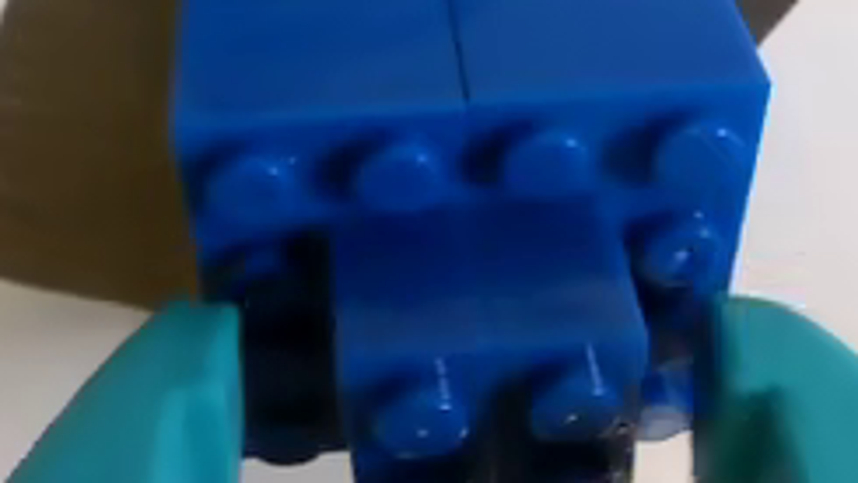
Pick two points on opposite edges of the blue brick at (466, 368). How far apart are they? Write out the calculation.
Actual size: about 1.4 cm
Endpoints: (337, 385), (646, 345)
Size in pixels = sqrt((646 - 337)^2 + (385 - 345)^2) = 312 px
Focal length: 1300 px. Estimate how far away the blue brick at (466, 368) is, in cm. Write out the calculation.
Depth = focal length * actual size / size in pixels = 1300 * 1.4 / 312 = 5.8 cm
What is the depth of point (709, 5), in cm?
6.7
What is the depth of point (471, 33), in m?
0.066
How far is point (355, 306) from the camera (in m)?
0.063
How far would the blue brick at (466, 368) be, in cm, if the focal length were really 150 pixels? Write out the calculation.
Depth = focal length * actual size / size in pixels = 150 * 1.4 / 312 = 0.7 cm
